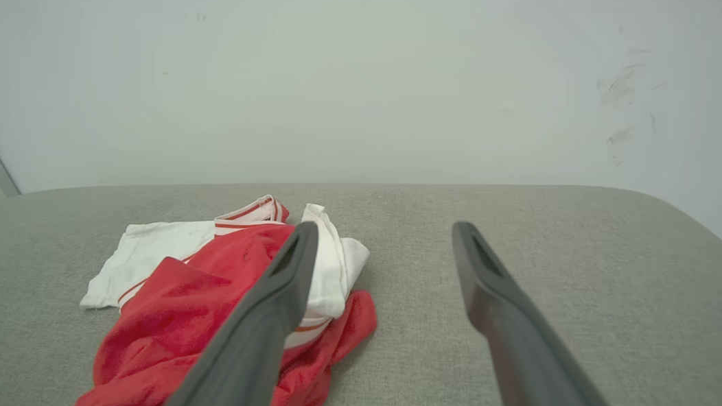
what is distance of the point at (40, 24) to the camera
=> About 668 mm.
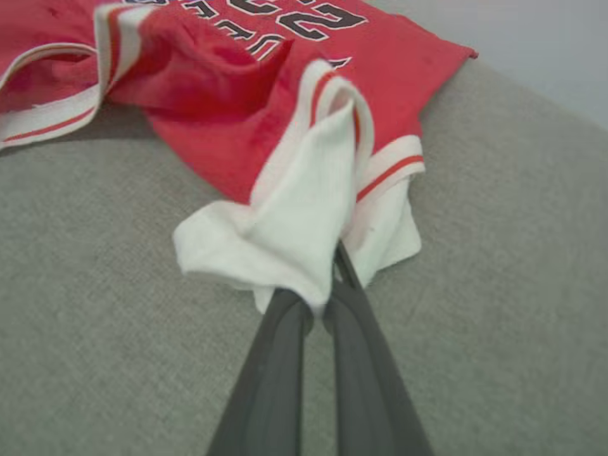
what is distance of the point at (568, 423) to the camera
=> About 148 mm.
